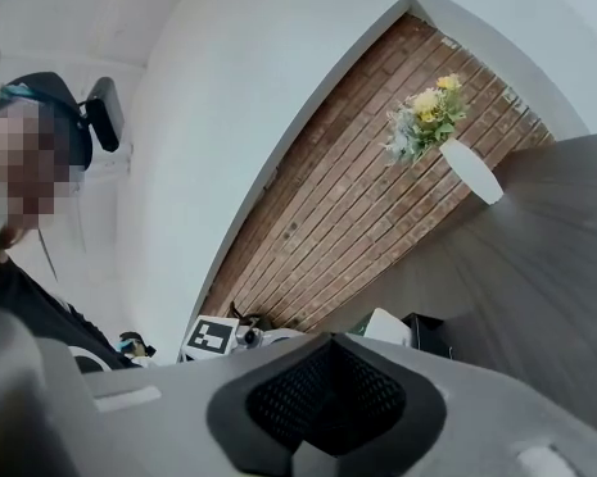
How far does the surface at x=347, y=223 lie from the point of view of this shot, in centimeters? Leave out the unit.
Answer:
81.3
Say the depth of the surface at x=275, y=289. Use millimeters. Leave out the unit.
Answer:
1132
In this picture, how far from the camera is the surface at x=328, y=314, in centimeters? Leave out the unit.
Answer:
99.8
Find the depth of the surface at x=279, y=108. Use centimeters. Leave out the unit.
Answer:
69.1
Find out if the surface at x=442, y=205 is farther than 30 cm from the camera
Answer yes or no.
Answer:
yes
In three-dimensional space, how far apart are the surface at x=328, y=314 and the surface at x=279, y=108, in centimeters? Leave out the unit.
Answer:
100.5
